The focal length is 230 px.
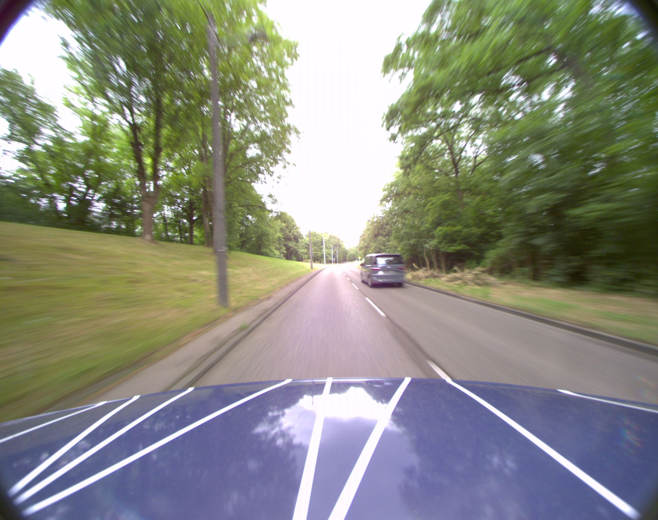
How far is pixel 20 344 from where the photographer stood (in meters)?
3.56

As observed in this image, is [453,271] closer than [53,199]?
Yes

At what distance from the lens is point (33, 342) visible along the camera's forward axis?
371 centimetres

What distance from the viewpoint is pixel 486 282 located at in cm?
992

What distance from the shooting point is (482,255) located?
49.7 feet

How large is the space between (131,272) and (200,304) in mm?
3199

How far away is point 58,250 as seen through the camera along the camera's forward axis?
775 cm

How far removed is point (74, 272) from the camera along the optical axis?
6.72m

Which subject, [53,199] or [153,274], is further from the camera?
[53,199]

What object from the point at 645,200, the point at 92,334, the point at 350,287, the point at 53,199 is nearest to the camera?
the point at 92,334

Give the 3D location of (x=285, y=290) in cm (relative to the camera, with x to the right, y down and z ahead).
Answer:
(-257, 159, 1330)

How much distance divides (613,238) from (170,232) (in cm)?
4456

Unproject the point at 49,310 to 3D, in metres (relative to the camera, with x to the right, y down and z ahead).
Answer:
(-5.71, 0.96, 4.70)

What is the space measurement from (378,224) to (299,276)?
17.7 meters

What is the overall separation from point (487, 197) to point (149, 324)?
19.4m

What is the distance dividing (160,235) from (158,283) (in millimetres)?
23921

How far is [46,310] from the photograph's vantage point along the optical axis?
4644 millimetres

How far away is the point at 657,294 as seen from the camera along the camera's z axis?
731 cm

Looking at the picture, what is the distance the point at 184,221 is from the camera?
36437mm

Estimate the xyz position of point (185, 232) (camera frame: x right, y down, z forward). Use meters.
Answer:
(-23.72, -4.88, 37.75)

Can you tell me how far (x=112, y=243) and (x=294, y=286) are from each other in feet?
33.0

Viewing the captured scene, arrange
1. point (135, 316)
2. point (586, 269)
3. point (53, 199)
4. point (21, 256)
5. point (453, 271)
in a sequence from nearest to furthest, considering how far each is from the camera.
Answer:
1. point (135, 316)
2. point (21, 256)
3. point (586, 269)
4. point (453, 271)
5. point (53, 199)

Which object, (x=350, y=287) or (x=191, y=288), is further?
(x=350, y=287)
